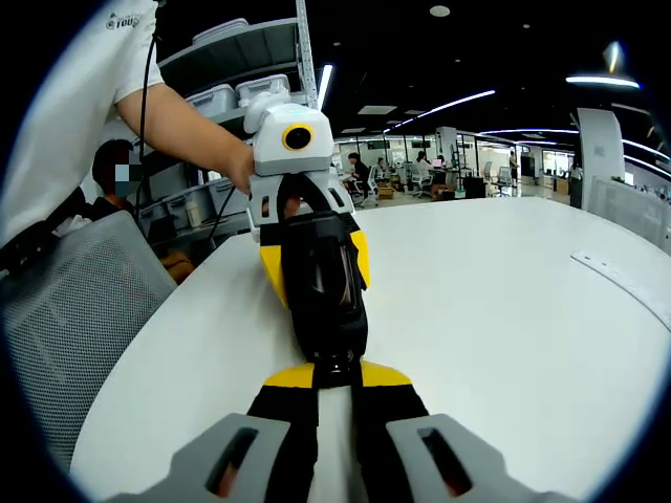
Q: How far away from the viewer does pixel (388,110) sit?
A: 175.8 in
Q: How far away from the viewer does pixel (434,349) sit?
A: 5.0 in
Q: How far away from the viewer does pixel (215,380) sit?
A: 4.7 in
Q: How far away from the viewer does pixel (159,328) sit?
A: 6.9 in
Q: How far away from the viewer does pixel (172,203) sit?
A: 43.5 in
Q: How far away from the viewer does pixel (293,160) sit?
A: 7.2 in
